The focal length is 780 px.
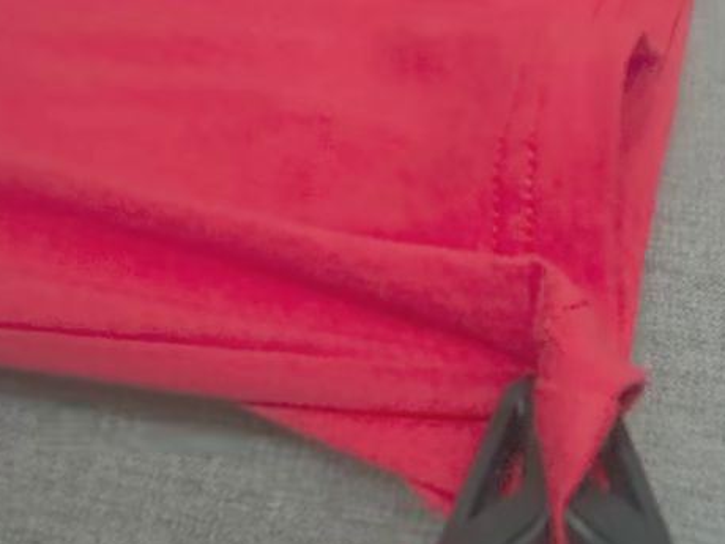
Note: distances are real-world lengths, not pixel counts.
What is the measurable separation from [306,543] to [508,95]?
82 millimetres

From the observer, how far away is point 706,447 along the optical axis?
11.6 cm

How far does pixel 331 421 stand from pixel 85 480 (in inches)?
1.53

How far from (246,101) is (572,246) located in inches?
2.69

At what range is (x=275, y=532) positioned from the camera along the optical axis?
0.402 feet

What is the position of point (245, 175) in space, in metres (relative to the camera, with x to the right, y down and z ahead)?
(-0.019, -0.016, 0.146)

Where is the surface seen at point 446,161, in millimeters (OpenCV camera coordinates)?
(15, -19, 137)

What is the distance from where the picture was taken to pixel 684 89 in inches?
6.00

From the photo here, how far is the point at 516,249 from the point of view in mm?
124

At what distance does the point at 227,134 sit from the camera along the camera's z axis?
151 mm

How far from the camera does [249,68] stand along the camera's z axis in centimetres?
15.8

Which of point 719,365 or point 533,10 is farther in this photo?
point 533,10

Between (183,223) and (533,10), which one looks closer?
(183,223)

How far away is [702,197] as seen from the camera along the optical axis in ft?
0.455

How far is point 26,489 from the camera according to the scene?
13.3 cm

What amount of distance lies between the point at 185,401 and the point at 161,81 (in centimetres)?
6.1

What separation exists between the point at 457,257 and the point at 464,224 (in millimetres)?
14

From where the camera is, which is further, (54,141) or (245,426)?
(54,141)

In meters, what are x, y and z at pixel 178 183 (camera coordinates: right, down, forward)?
(-0.030, -0.015, 0.146)

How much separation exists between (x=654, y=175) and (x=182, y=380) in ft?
0.296

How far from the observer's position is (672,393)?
0.121 metres
